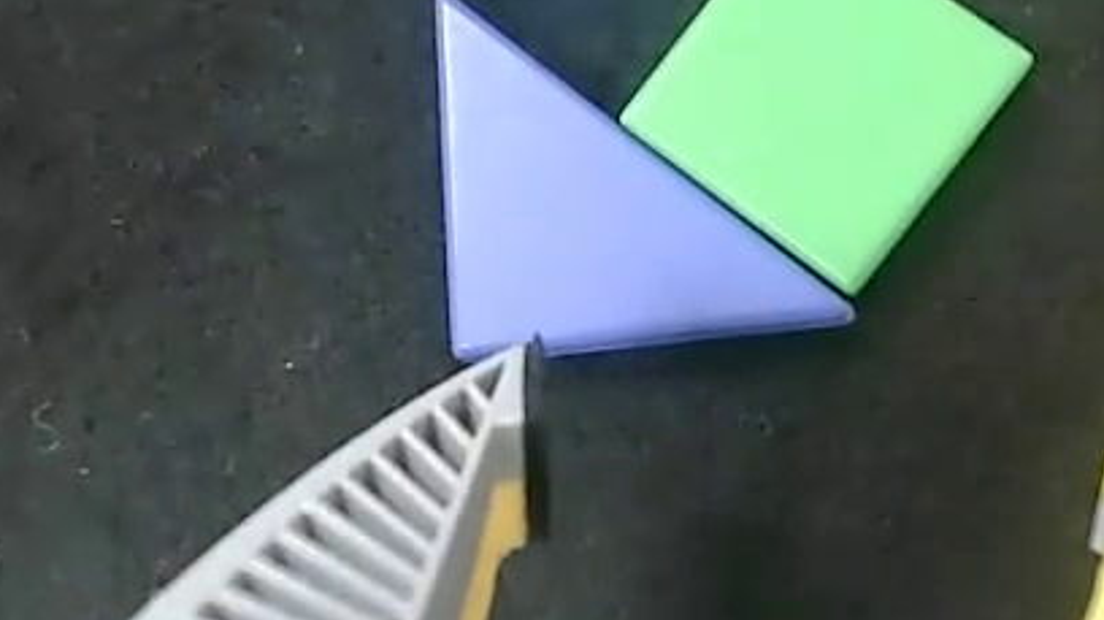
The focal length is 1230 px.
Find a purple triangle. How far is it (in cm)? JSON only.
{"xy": [585, 250], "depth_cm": 14.1}
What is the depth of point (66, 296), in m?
0.162
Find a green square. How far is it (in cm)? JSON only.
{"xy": [832, 82], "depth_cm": 14.1}
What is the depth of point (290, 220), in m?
0.160
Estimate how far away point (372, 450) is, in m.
0.107
